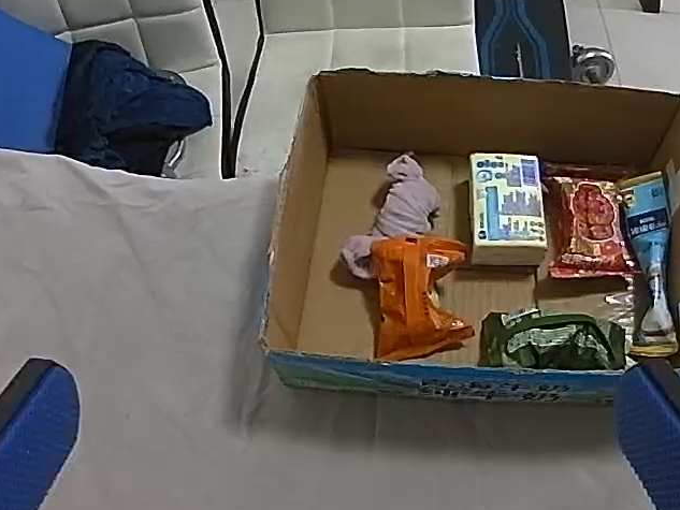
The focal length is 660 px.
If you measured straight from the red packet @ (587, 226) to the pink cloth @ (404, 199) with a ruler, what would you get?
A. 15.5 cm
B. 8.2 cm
A

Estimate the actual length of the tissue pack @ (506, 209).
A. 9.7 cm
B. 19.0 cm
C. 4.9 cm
A

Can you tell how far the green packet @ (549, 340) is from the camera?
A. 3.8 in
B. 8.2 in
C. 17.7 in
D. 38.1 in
C

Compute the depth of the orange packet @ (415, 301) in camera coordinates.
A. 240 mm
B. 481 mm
B

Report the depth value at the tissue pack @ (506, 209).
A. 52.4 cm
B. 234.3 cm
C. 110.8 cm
A

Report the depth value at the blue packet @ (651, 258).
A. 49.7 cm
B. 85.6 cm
A

